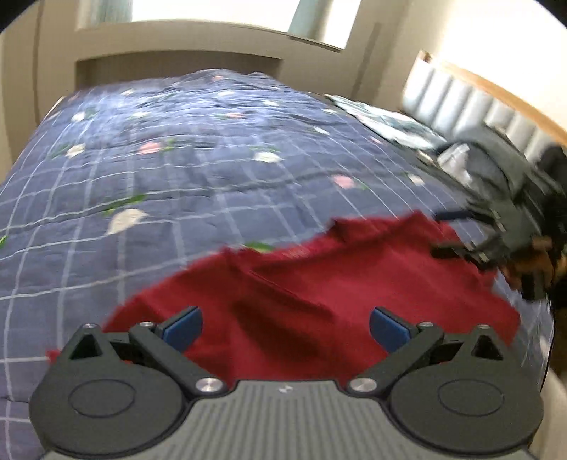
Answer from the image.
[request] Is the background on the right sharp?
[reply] No, the right side of the background looks blurry.
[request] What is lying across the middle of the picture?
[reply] A red piece of cloth or clothing
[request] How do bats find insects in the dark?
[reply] Many bats use echolocation, listening for echoes of their own calls.
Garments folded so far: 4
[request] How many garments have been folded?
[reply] 4 garments have been folded so far.
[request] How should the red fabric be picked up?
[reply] Pinch a raised fold and lift gently
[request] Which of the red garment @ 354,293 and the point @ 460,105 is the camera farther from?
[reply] the point @ 460,105
